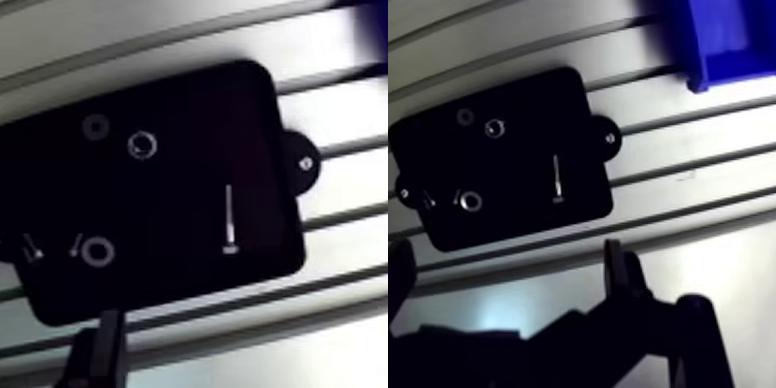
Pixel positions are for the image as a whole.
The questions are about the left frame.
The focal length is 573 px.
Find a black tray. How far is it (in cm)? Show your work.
Position in the image: (178, 195)
Endpoints: (114, 94), (164, 302)
Size in pixels = sqrt((164 - 114)^2 + (302 - 94)^2) = 214 px
Actual size ≈ 15.0 cm
Depth = focal length * actual size / size in pixels = 573 * 15.0 / 214 = 40.2 cm
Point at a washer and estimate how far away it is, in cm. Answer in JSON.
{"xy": [94, 249], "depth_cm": 39.9}
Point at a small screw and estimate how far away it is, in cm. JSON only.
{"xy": [33, 245], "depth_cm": 39.5}
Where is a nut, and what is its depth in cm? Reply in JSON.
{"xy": [143, 146], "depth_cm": 36.5}
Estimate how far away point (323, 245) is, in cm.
40.4
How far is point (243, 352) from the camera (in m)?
0.430
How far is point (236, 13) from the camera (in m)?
0.336
